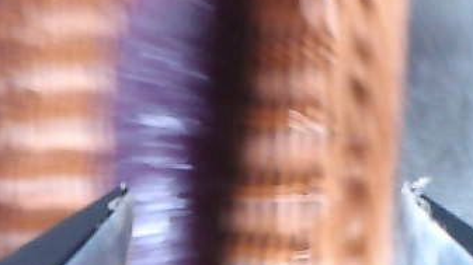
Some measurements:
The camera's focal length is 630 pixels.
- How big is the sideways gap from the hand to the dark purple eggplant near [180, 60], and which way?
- 2.7 cm left
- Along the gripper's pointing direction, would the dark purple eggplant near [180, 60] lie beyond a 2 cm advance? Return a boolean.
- true
